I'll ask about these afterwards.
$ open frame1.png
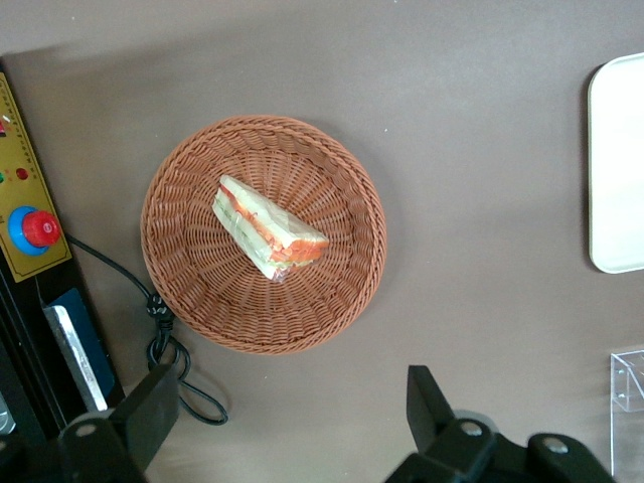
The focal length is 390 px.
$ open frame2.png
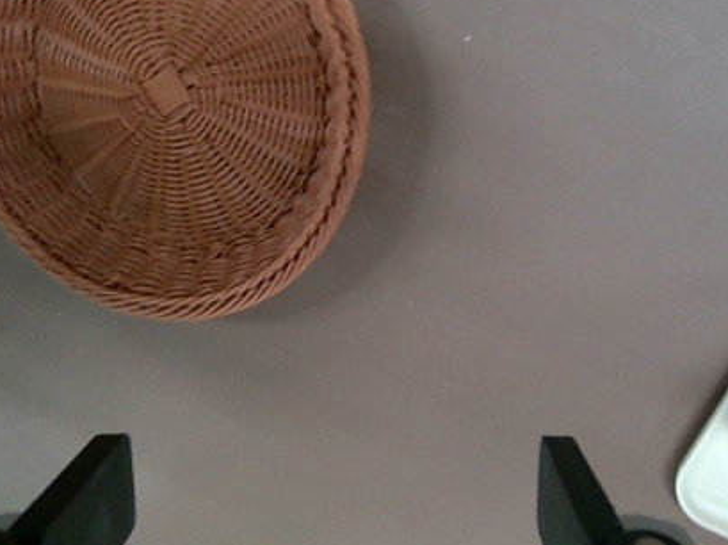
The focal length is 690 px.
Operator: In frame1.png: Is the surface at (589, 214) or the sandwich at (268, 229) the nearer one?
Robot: The sandwich at (268, 229).
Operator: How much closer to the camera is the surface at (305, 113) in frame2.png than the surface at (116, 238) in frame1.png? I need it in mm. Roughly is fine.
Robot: 82 mm.
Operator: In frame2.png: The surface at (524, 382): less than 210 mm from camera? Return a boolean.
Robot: False
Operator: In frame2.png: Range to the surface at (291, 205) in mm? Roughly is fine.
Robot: 457 mm.
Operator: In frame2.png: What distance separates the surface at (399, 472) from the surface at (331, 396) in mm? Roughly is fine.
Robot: 77 mm.
